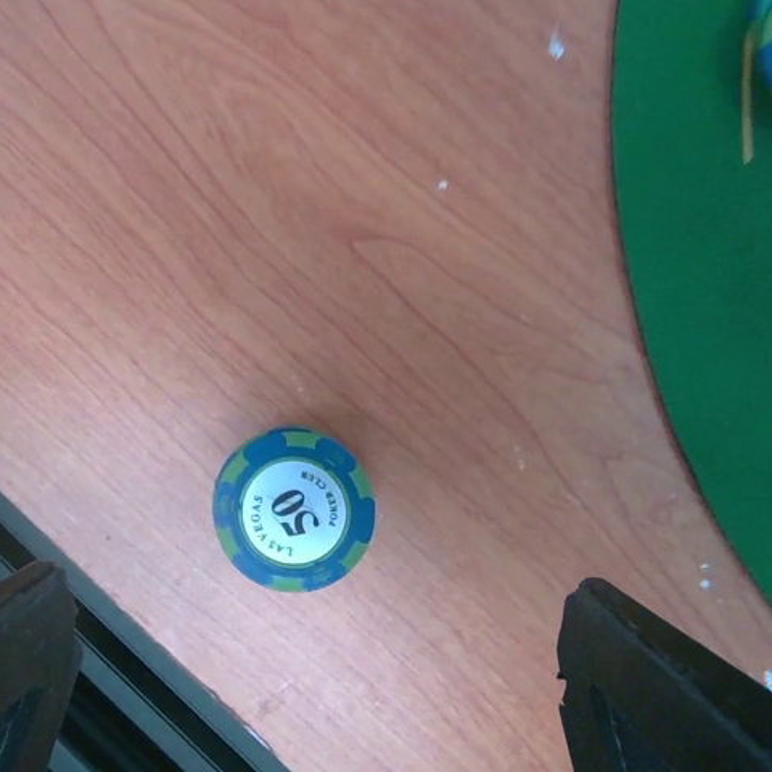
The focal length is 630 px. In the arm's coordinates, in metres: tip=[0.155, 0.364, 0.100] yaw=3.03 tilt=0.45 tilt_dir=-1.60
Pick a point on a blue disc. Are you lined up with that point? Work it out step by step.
Blue disc: pixel (293, 497)
Where the gripper would land: (336, 521)
Offset right in the image ~ -0.010 m
Offset up in the image ~ 0.006 m
Image right, in the arm's axes = (cos(yaw), sin(yaw)) = (cos(3.03), sin(3.03)) = (-0.994, 0.111)
Image up, in the arm's axes = (-sin(yaw), cos(yaw)) = (-0.111, -0.994)
Move = offset right * image right + offset up * image up = -0.010 * (-0.994, 0.111) + 0.006 * (-0.111, -0.994) = (0.009, -0.007) m
Goal = tip + move = (0.155, 0.364) + (0.009, -0.007) = (0.164, 0.357) m
Distance to move = sqrt(0.009**2 + (-0.007)**2) = 0.011 m
Lined up (within 0.02 m)? 0.011 < 0.02, so yes
